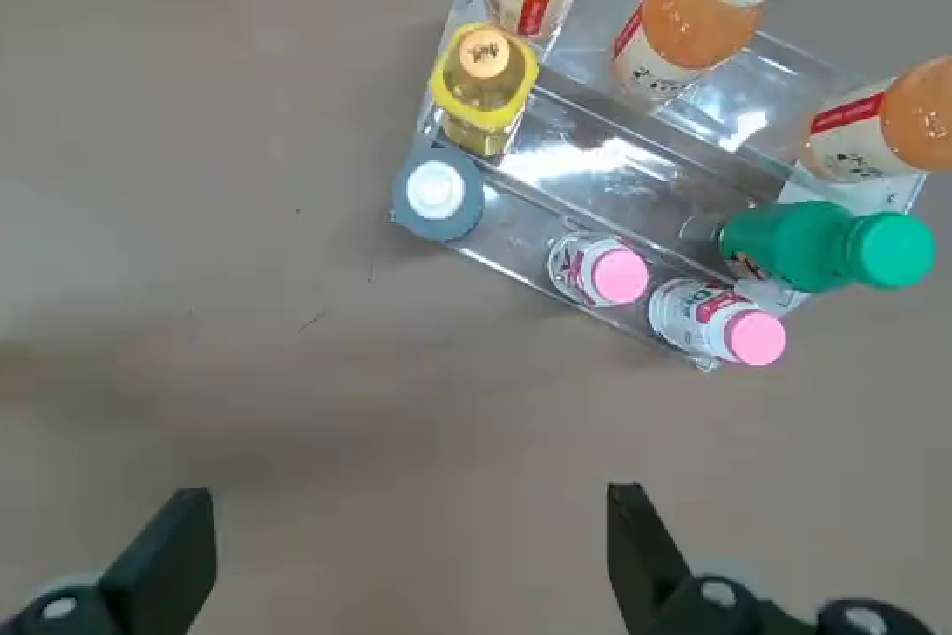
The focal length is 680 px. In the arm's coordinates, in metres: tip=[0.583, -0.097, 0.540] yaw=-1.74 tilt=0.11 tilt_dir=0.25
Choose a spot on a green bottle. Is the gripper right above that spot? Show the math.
Green bottle: at (818, 246)
Going straight down, the gripper lands at: (472, 302)
Error right in the image ~ 0.231 m
Error up in the image ~ 0.054 m
Image right, in the arm's axes = (cos(yaw), sin(yaw)) = (cos(-1.74), sin(-1.74)) = (-0.168, -0.986)
Image up, in the arm's axes = (-sin(yaw), cos(yaw)) = (0.986, -0.168)
Move = error right * image right + error up * image up = 0.231 * (-0.168, -0.986) + 0.054 * (0.986, -0.168) = (0.014, -0.237) m
Goal = tip + move = (0.583, -0.097) + (0.014, -0.237) = (0.597, -0.334) m
Length of the move = sqrt(0.014**2 + (-0.237)**2) = 0.237 m
Lined up (within 0.02 m)? 0.237 >= 0.02, so no
